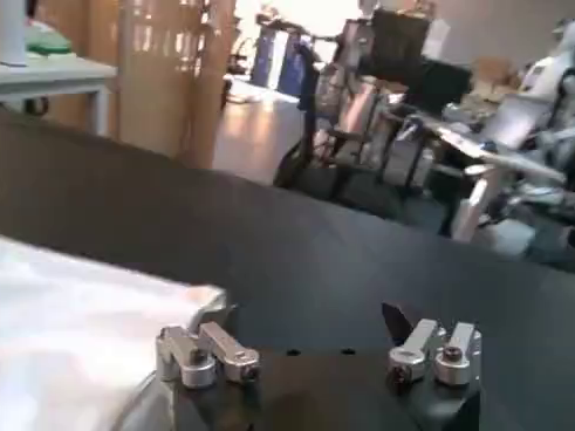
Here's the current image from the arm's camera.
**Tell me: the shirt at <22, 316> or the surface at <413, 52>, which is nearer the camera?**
the shirt at <22, 316>

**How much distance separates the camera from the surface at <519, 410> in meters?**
0.255 m

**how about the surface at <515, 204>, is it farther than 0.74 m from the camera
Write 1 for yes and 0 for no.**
1

